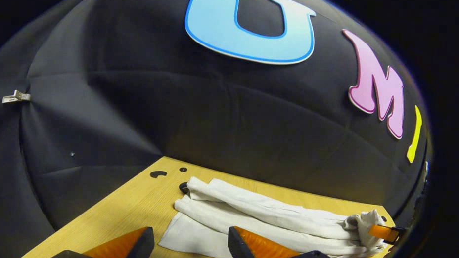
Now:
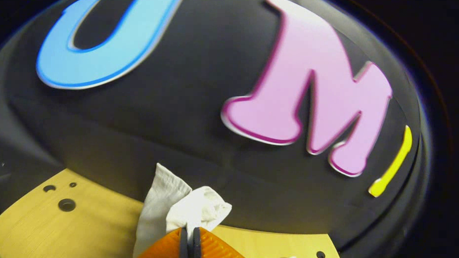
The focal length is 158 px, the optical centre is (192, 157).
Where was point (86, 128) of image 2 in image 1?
[253, 96]
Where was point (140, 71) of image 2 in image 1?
[309, 61]
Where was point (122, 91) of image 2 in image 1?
[298, 71]
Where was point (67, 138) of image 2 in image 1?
[212, 108]
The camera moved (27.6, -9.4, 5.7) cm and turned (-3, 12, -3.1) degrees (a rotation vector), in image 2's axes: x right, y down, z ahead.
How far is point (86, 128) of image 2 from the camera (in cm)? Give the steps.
Match in image 1: (253, 96)
Lens distortion: too large to triangulate
Estimated depth ≈ 25.1 cm
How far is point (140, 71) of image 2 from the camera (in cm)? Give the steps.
Match in image 1: (309, 61)
Lens distortion: too large to triangulate
Estimated depth ≈ 17.5 cm
